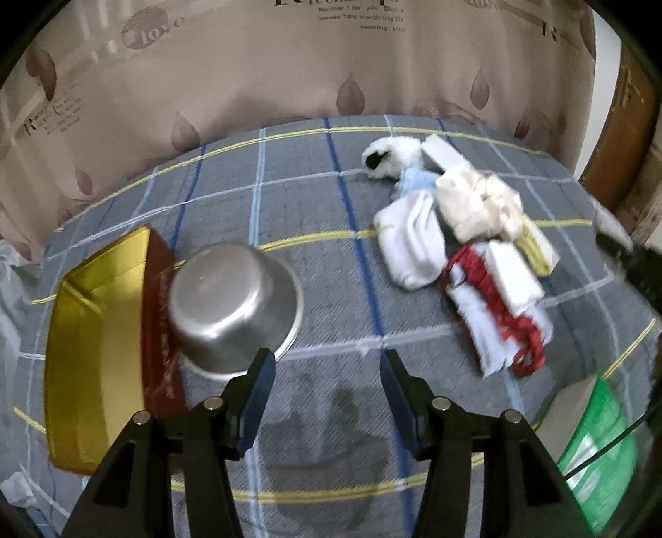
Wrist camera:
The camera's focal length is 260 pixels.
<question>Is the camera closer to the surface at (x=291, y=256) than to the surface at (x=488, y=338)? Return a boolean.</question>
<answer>False</answer>
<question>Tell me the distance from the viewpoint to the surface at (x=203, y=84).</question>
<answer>26.2 cm.</answer>
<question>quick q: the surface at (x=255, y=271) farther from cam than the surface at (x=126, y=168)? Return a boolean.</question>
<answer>False</answer>
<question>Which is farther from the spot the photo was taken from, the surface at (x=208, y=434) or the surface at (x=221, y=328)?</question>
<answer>The surface at (x=221, y=328).</answer>
